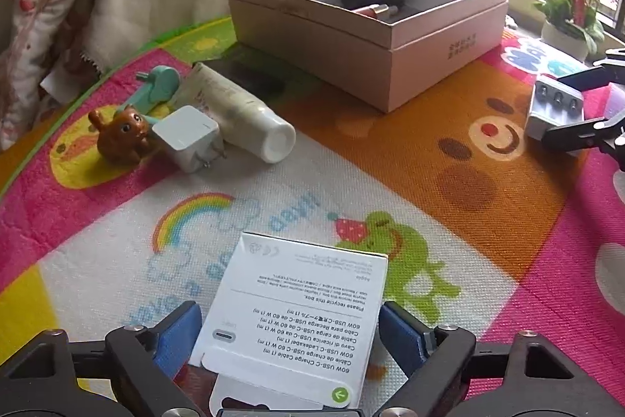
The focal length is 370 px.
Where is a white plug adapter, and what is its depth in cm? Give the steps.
Position in the image: (188, 137)
Opposite edges: (166, 152), (215, 121)
Apparent size = sqrt((215 - 166)^2 + (152 - 121)^2) = 58 px
Physical size: about 3.8 cm
Distance from the camera = focal length * physical size / apparent size = 370 * 3.8 / 58 = 24.2 cm
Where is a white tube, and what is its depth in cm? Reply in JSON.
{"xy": [237, 111], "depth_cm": 23.0}
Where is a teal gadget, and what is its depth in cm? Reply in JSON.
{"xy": [159, 83], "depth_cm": 28.0}
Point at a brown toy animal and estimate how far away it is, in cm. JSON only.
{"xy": [123, 133], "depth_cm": 22.8}
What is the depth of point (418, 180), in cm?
21.1
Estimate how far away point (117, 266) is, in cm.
19.1
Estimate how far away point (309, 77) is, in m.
0.292
